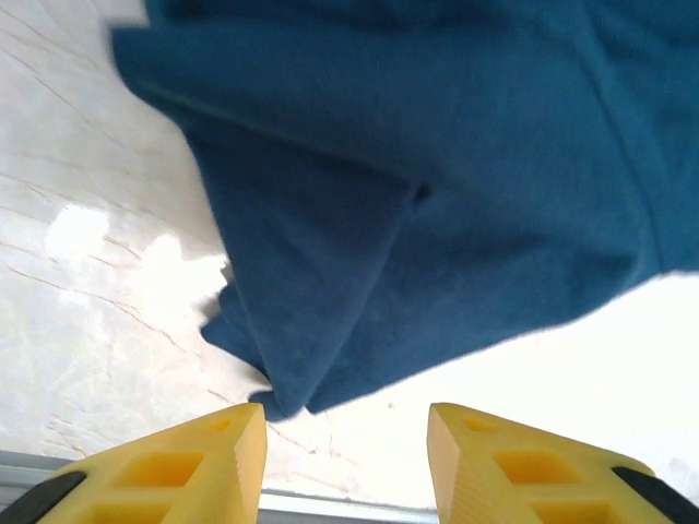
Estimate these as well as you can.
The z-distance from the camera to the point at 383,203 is 12.7 centimetres.
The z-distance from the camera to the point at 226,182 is 12.0 centimetres.
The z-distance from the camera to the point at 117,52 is 9.8 centimetres.
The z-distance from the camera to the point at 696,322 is 20.0 centimetres.
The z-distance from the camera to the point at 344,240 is 13.0 centimetres.
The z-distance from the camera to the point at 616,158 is 12.7 centimetres.
